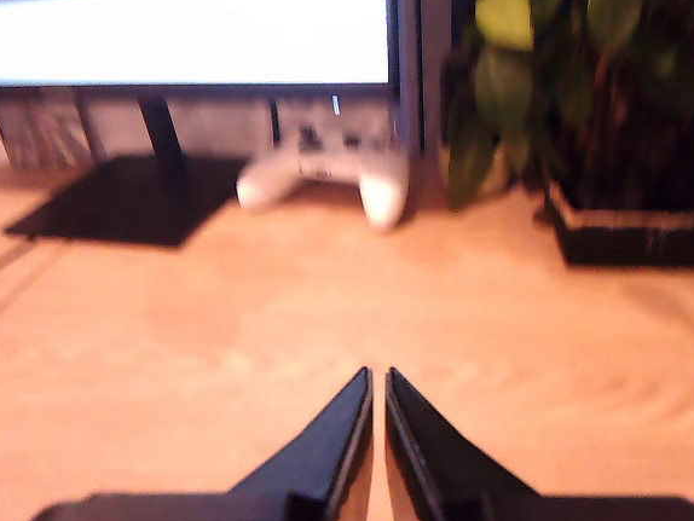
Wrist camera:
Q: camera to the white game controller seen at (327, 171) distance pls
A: Its depth is about 47.2 cm.
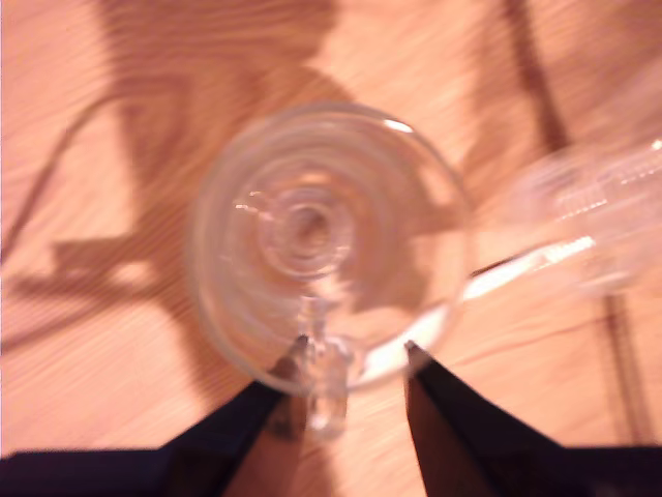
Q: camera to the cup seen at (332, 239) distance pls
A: Its depth is about 21.2 cm.
